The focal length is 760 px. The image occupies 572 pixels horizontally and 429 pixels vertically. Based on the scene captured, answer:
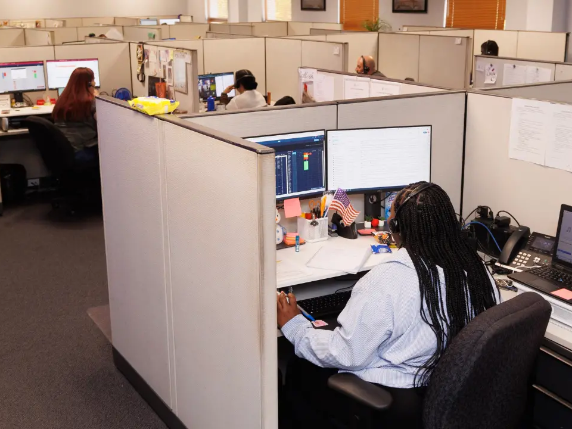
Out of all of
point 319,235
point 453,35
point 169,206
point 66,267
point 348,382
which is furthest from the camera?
point 453,35

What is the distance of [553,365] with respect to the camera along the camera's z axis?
2133 millimetres

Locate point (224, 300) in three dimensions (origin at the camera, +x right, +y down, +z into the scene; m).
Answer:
(-0.17, 0.24, 2.09)

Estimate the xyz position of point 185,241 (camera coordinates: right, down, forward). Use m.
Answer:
(-0.30, 0.08, 2.25)

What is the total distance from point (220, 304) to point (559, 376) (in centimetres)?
97

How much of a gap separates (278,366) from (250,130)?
810mm

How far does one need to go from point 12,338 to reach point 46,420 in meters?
0.78

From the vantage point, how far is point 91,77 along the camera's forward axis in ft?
16.8

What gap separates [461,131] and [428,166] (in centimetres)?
19

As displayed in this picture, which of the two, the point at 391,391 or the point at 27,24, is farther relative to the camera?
the point at 27,24

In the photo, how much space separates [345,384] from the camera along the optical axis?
6.19 feet

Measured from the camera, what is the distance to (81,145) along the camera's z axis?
16.7ft

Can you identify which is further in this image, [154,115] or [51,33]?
[51,33]

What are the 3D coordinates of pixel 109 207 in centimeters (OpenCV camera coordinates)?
(-66, -3, 285)

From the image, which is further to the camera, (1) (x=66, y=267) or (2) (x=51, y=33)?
(2) (x=51, y=33)

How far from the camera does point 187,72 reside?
489 cm

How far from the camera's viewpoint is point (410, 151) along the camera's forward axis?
9.43ft

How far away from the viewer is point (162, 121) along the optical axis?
2.28 meters

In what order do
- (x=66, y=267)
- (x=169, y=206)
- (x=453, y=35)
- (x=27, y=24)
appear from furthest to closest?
(x=27, y=24)
(x=453, y=35)
(x=66, y=267)
(x=169, y=206)

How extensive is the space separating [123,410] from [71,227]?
253 cm

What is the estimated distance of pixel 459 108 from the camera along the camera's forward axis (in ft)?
9.51

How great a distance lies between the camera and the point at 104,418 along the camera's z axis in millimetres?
2708

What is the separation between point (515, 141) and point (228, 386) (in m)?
1.34
